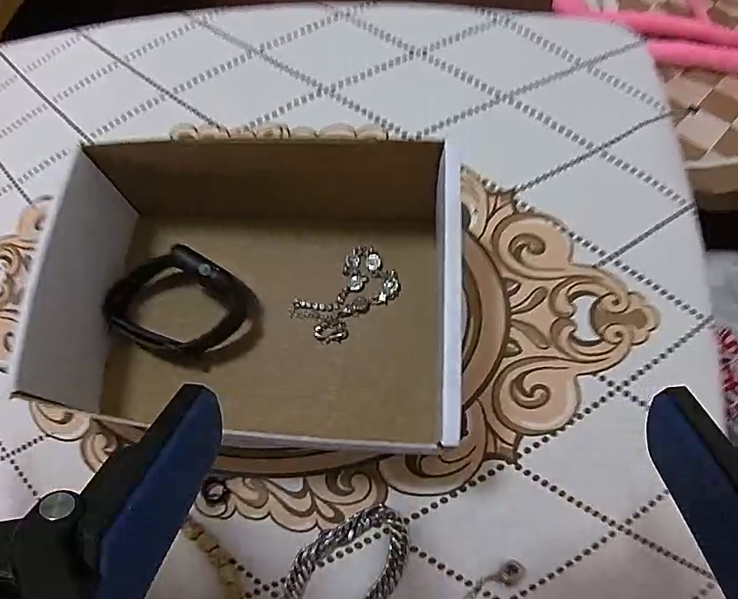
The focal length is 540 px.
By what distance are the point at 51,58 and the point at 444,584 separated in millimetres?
448

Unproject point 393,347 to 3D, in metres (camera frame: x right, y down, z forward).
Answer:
(0.011, 0.023, 0.257)

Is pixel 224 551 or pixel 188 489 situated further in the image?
pixel 224 551

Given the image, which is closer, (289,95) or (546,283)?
(546,283)

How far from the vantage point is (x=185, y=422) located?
0.099 meters

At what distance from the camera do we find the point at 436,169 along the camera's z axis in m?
0.230

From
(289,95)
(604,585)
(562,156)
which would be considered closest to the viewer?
(604,585)

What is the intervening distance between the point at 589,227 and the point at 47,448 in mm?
320

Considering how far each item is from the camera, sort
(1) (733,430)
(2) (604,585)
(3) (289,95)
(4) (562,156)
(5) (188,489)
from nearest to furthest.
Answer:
1. (5) (188,489)
2. (2) (604,585)
3. (4) (562,156)
4. (3) (289,95)
5. (1) (733,430)

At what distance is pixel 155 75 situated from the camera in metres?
0.332

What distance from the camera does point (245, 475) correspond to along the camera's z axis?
0.800ft

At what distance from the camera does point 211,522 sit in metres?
0.238

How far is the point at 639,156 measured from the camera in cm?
28.1

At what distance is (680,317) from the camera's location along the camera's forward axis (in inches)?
9.79

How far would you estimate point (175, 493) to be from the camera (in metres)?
0.092

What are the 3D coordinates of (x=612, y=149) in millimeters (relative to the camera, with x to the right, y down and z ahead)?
(140, -85, 284)

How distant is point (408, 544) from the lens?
22.8 centimetres

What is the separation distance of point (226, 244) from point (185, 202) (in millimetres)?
31

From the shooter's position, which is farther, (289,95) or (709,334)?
(289,95)

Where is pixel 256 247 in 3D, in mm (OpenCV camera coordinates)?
(-58, -26, 277)

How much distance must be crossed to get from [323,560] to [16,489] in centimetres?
17.9

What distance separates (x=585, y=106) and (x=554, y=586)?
0.878 ft

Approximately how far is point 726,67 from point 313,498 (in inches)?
27.69
